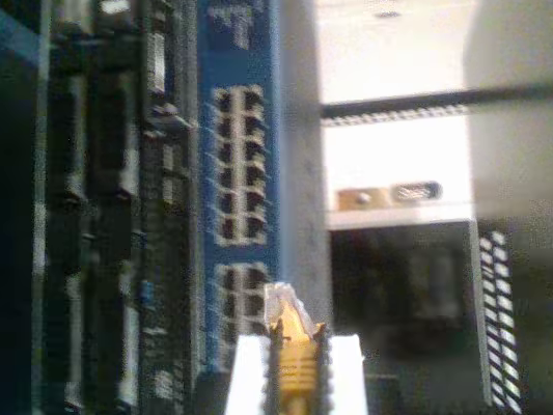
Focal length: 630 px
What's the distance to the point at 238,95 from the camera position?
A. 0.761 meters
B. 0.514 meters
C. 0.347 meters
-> C.
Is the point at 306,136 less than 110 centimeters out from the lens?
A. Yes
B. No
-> A.
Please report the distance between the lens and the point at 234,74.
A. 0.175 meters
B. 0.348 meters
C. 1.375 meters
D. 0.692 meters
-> B.
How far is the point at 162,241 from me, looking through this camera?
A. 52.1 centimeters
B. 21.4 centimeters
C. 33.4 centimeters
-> C.
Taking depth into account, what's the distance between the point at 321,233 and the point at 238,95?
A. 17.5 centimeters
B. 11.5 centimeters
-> A.
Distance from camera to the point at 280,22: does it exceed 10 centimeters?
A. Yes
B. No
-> A.
